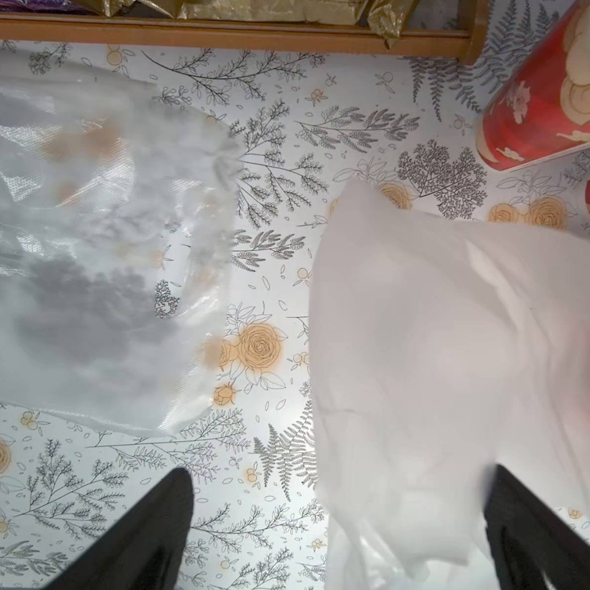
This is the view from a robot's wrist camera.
how much distance between gripper fingers and the white-lidded cup near x=572, y=102
Tell me briefly.

0.204 meters from the fingertips.

